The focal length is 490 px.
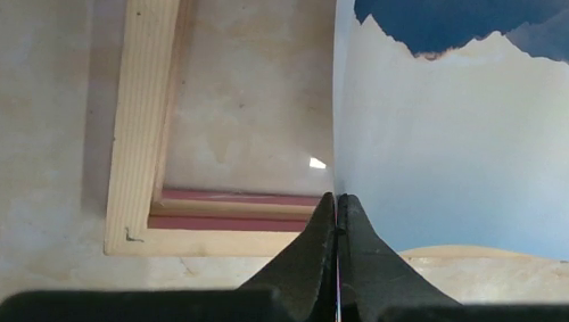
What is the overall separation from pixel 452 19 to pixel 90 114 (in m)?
0.143

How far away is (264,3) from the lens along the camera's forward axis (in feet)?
0.602

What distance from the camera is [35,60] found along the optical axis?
178mm

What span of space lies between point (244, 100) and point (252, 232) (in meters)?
0.061

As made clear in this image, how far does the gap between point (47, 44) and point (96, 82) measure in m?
0.020

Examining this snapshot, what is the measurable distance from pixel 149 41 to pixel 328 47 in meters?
0.068

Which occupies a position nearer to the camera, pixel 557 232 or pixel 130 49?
pixel 130 49

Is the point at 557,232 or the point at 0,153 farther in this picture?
the point at 557,232

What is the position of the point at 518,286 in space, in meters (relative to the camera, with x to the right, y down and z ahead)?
(0.158, 0.085, 0.318)

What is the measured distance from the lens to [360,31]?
182mm

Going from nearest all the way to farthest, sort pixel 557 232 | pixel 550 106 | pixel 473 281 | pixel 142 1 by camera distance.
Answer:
pixel 142 1 → pixel 550 106 → pixel 557 232 → pixel 473 281

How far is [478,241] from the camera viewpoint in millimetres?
251

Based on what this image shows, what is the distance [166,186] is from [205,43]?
0.065 metres

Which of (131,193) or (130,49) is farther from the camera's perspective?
(131,193)

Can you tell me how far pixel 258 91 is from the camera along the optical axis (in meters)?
0.202

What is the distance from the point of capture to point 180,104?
0.650ft

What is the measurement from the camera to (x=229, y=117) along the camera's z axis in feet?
0.675

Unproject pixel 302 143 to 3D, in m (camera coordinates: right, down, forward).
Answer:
(0.008, -0.008, 0.220)

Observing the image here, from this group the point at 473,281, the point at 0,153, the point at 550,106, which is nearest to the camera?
the point at 0,153

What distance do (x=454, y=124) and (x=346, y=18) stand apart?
7.0 centimetres

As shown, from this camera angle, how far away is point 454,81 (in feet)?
0.651

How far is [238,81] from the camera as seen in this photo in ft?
0.649

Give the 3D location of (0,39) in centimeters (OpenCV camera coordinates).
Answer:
(-9.4, -4.1, 17.2)
